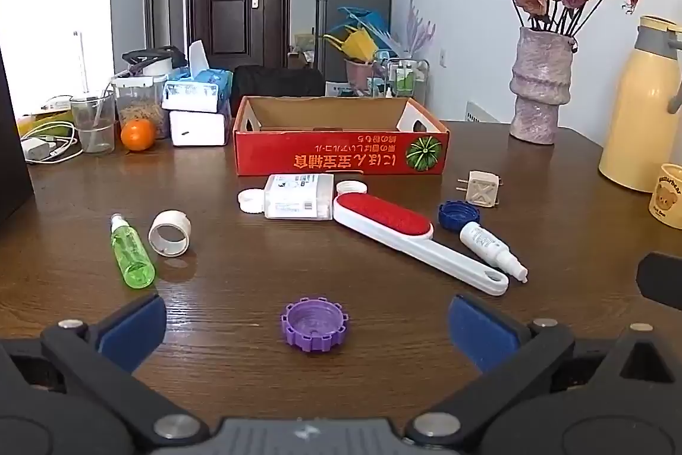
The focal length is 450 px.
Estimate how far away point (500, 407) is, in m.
0.061
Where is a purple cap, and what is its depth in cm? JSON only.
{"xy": [312, 323], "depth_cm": 37.0}
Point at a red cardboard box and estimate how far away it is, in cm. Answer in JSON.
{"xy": [286, 135], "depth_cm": 64.3}
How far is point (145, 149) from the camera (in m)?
0.762
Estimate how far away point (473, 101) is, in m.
1.823
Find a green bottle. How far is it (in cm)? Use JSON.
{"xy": [134, 261], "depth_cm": 41.1}
